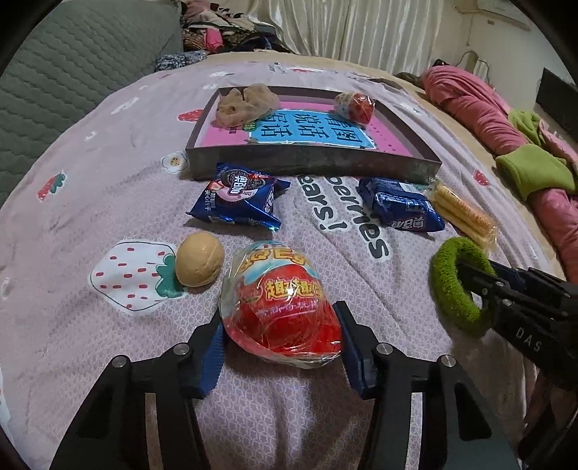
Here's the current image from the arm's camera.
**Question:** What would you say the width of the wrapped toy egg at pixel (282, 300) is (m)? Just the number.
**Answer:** 0.047

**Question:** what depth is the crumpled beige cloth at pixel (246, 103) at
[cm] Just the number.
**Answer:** 25.5

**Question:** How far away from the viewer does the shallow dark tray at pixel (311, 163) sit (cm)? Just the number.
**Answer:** 21.4

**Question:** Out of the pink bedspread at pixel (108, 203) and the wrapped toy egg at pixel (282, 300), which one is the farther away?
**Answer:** pink bedspread

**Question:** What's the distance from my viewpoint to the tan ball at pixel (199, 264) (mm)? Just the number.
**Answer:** 121

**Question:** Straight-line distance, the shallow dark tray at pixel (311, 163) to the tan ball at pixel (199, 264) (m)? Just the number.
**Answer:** 0.153

